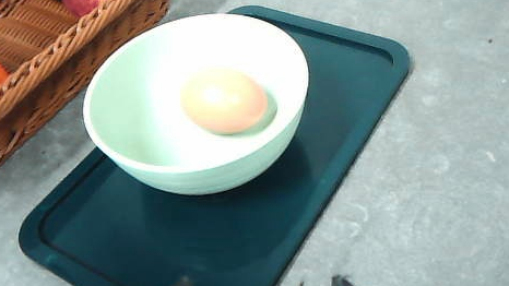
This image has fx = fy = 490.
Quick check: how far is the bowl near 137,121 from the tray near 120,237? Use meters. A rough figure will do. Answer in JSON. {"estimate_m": 0.08}
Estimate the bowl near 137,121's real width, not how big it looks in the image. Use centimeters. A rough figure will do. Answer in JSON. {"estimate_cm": 13}
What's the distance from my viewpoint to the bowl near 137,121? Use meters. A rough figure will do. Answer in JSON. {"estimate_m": 0.33}
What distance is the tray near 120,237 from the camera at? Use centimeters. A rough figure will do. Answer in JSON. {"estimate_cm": 31}
